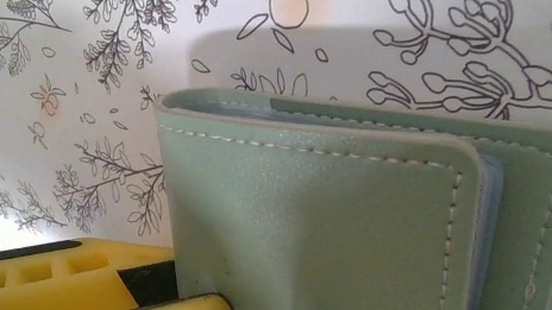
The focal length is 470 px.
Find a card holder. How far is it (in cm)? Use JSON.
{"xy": [331, 214], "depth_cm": 7.9}
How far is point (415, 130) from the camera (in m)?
0.084
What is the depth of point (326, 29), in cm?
8.9
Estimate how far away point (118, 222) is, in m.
0.152
